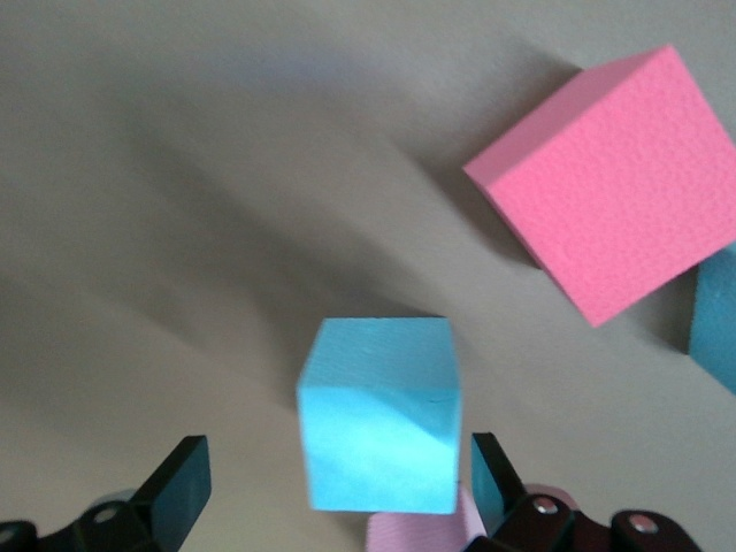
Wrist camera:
Operator: Is a rightward sweep from the image centre the one that risks meeting the pink block @ 612,181? Answer in JSON.
Robot: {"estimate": "yes"}
Operator: After a horizontal flip of the image, would the light blue block @ 380,384 sit on the left side of the pink block @ 612,181? Answer in JSON.
Robot: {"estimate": "no"}
